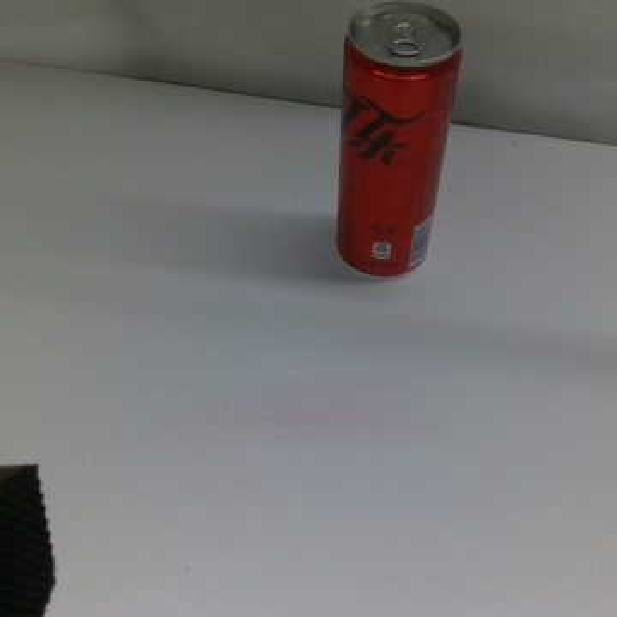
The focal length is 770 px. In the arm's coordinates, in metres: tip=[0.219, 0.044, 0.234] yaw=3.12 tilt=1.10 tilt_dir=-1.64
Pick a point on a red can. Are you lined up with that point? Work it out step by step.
Red can: pixel (401, 48)
Spot straight below the gripper: below the picture
Gap right in the picture ~ 0.029 m
Gap up in the picture ~ 0.277 m
Picture right, in the arm's axes = (cos(yaw), sin(yaw)) = (cos(3.12), sin(3.12)) = (-1.000, 0.022)
Picture up, in the arm's axes = (-sin(yaw), cos(yaw)) = (-0.022, -1.000)
Move = gap right * picture right + gap up * picture up = 0.029 * (-1.000, 0.022) + 0.277 * (-0.022, -1.000) = (-0.035, -0.276) m
Target = tip + move = (0.219, 0.044) + (-0.035, -0.276) = (0.184, -0.232) m
Length of the move = sqrt((-0.035)**2 + (-0.276)**2) = 0.278 m
Lined up (within 0.02 m)? 0.278 >= 0.02, so no
